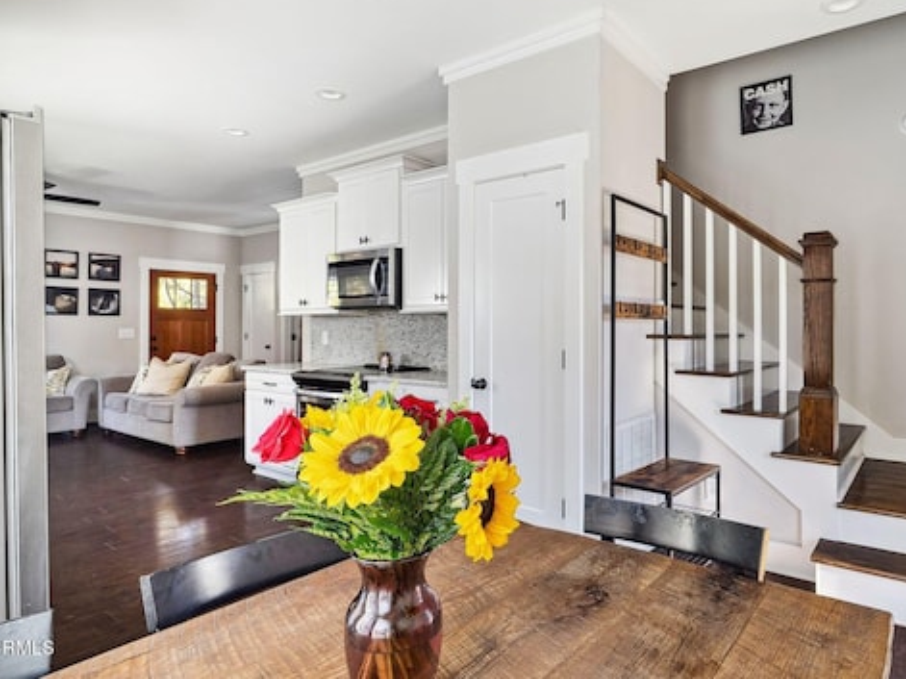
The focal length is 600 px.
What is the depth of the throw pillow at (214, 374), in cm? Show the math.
Opposite edges: (200, 376), (236, 370)
Real size ≈ 36.8 cm
Size in pixels = √((236 − 200)² + (376 − 370)²) = 36 px
Depth = focal length × real size ÷ size in pixels = 600 × 36.8 ÷ 36 = 613.3 cm
